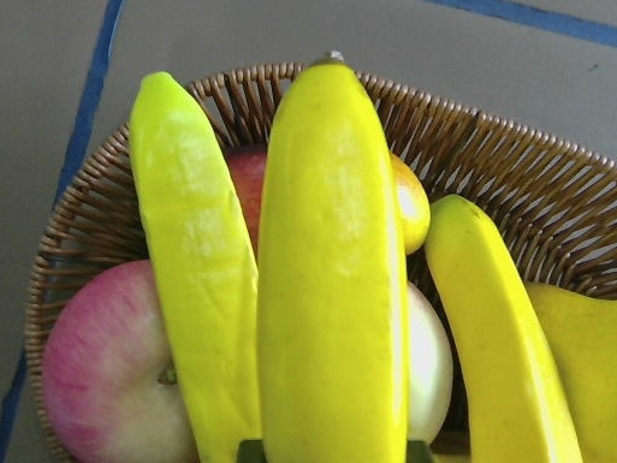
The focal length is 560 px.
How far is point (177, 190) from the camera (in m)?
0.19
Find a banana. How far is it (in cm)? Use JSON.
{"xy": [522, 423], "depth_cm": 18.5}
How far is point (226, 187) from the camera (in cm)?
19.1
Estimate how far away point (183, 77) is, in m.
0.29
